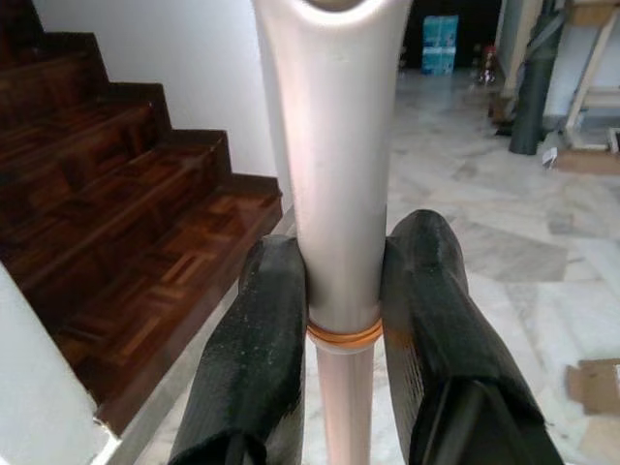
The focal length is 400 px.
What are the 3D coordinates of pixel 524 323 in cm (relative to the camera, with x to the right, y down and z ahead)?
(56.5, 24.2, 105.7)

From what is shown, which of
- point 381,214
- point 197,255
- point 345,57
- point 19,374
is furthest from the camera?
point 197,255

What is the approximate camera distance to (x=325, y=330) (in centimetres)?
10.0

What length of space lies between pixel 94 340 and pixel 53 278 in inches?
6.48

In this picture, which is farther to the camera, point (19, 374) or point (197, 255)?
point (197, 255)

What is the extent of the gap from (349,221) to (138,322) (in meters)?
0.95

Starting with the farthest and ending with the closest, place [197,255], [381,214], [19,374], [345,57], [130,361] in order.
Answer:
[197,255] → [130,361] → [19,374] → [381,214] → [345,57]

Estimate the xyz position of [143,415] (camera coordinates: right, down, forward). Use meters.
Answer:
(-0.362, 0.388, 0.838)

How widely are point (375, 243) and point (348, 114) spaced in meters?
0.03

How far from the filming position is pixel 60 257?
2.931ft

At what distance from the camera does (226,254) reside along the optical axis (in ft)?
3.67

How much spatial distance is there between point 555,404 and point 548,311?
288 mm

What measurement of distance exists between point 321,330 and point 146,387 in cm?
87.1

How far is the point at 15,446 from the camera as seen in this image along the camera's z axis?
595mm

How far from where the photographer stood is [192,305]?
0.96 m

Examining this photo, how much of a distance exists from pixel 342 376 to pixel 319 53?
90mm

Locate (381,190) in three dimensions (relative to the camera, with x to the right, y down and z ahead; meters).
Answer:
(0.014, -0.009, 0.081)

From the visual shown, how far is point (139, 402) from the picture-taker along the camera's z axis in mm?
820

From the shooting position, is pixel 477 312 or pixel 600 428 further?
pixel 600 428

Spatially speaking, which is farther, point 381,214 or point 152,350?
point 152,350

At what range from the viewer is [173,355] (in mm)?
907

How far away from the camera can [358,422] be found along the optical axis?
134 millimetres

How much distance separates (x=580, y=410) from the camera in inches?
33.96
